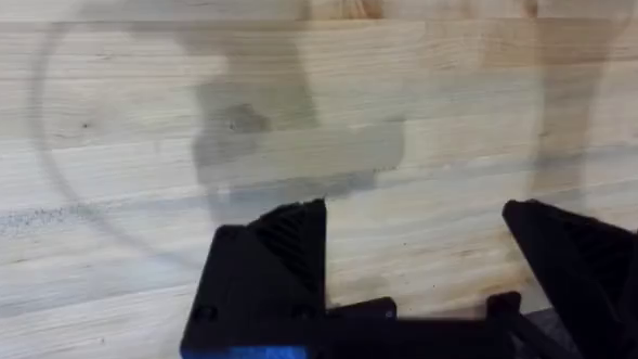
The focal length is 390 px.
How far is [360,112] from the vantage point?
36.7 cm

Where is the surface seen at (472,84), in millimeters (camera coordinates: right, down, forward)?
(153, -95, 389)

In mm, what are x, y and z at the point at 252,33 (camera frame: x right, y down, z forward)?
(-54, -119, 322)

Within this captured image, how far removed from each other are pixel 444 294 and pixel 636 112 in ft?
1.021

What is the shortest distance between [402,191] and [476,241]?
12.1cm

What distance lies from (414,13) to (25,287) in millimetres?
408

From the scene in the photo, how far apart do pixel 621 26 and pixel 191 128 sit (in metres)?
0.455

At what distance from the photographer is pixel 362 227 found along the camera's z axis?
0.404 m

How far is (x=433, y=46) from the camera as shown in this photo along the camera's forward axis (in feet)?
1.204

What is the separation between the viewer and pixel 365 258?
1.367 feet

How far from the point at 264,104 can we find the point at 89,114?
13.6 centimetres

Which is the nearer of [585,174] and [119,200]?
[119,200]

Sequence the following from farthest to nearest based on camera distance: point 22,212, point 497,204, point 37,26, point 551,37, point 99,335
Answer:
point 497,204, point 551,37, point 99,335, point 22,212, point 37,26

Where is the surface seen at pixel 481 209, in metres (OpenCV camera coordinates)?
(0.182, 0.034, 0.439)

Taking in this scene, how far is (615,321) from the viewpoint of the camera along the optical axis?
0.116 m

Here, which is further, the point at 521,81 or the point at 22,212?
the point at 521,81

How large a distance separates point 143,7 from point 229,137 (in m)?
0.115

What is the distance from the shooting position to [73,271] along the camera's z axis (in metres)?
0.340

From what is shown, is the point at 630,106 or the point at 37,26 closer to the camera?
the point at 37,26

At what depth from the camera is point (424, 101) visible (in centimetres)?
38.1

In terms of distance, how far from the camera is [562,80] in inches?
16.40

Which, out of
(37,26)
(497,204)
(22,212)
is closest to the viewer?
(37,26)

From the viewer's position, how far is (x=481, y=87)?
39.3 cm
